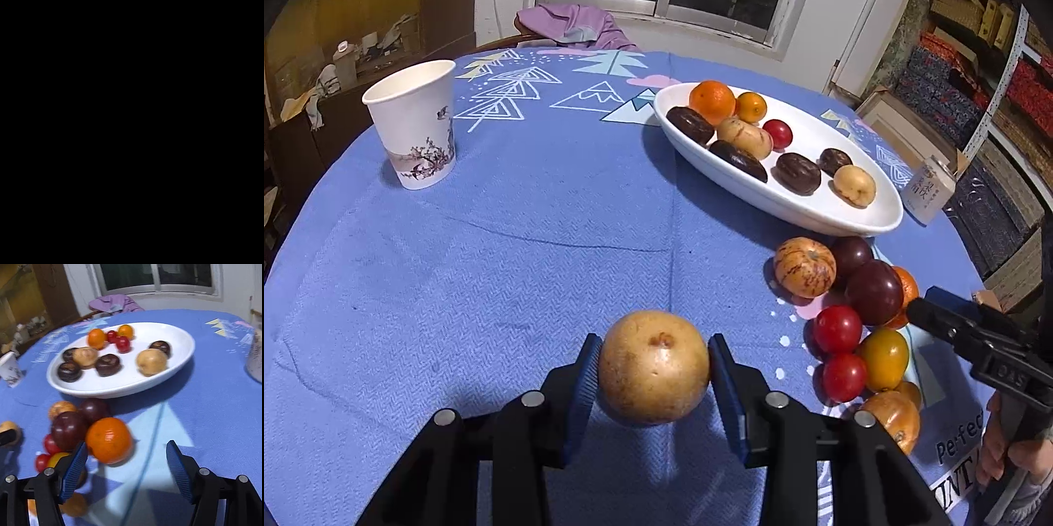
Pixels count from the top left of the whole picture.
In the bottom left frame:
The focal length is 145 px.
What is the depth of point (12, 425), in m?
0.174
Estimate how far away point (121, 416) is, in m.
0.182
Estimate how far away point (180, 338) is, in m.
0.230
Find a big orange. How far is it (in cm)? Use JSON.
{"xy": [109, 440], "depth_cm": 12.3}
